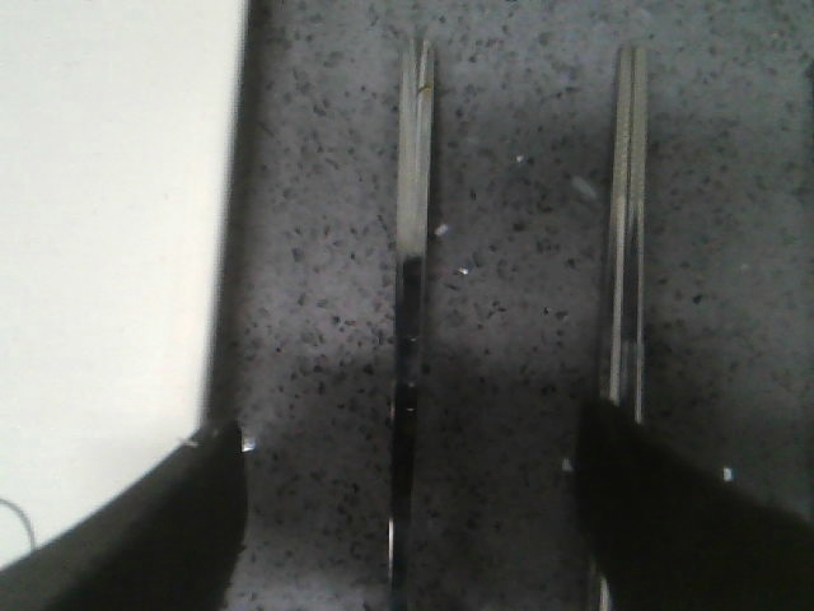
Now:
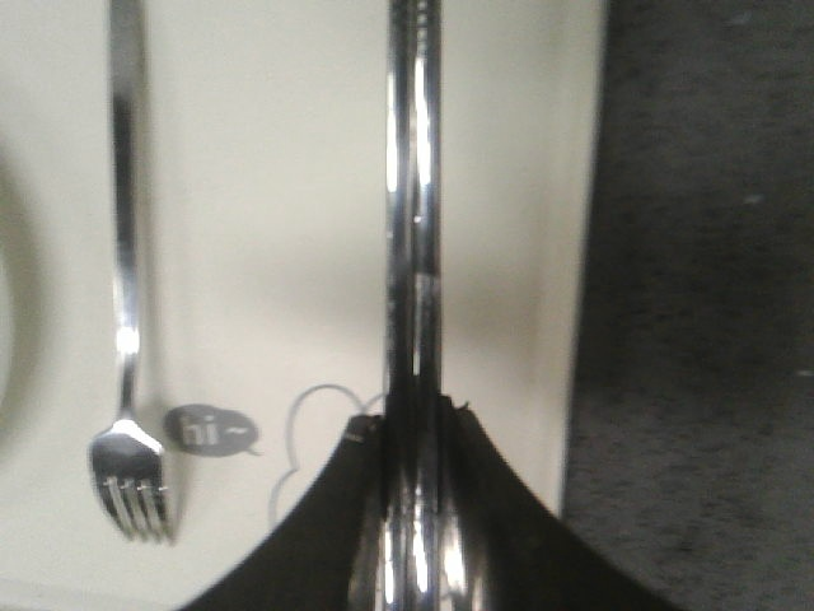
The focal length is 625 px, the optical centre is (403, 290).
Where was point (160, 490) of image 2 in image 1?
out of view
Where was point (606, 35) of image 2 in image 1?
[249, 53]
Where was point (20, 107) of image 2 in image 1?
out of view
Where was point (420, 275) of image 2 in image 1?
moved
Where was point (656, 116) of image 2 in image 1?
[312, 140]
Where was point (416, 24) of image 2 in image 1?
moved
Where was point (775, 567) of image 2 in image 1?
out of view
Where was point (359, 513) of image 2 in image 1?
on the gripper
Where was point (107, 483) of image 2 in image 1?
out of view
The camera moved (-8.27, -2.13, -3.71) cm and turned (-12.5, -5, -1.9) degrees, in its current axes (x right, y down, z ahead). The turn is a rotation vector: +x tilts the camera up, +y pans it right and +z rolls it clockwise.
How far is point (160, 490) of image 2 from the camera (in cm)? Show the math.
Match in image 1: out of view, so can't triangulate
Depth ≈ 20.5 cm
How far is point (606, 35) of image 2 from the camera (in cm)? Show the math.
Match in image 1: (249, 53)
Lens distortion: small
Corrected for the turn = (249, 53) rotated by (12.5, 5, 1.9) degrees = (302, -119)
Disparity in x = 302 - 606 = -304 px
Pixels from centre = 302 - 403 = -101 px
Depth = (focal length · move right - pixels from centre · move ahead) / disparity = (625 · (-8.27) - (-101) · (-3.71)) / (-304) = (-5168.75 - 374.71) / (-304) = -5543.46 / (-304) = 18.2 cm
